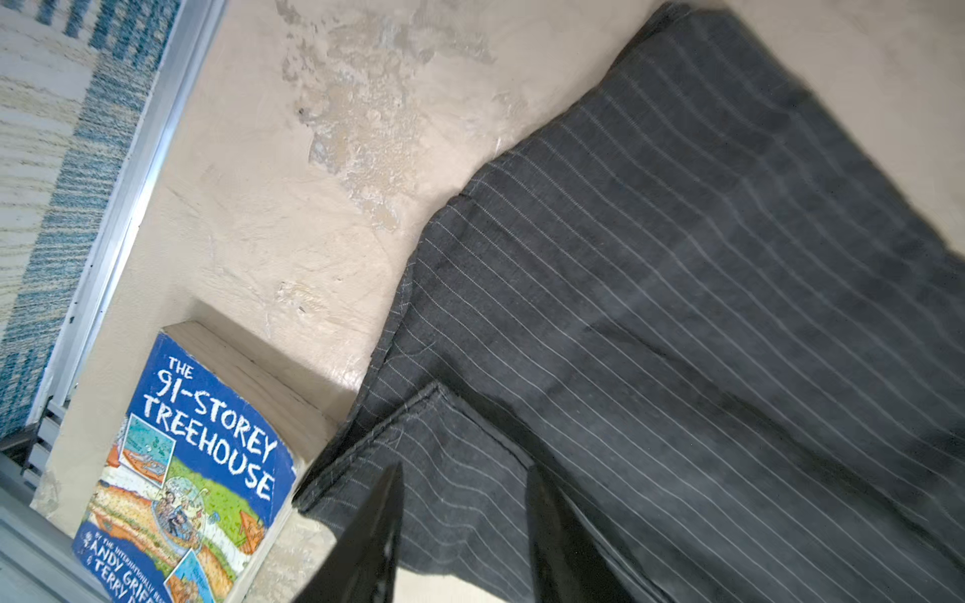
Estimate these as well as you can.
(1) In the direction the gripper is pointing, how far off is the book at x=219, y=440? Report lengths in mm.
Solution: Around 94 mm forward.
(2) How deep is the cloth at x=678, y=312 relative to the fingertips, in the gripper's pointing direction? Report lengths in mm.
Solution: That'd be 109 mm.
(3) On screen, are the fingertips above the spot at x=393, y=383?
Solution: No.
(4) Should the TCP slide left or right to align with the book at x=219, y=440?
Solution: Confirmed: left.
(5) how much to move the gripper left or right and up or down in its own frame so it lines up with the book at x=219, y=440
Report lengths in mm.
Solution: Move the gripper 156 mm left and 90 mm down.
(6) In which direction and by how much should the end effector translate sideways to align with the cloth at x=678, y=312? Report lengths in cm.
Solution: 12.9 cm right, more or less.
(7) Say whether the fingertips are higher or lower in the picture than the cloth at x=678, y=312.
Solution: In the picture, the fingertips appear lower than the cloth at x=678, y=312.
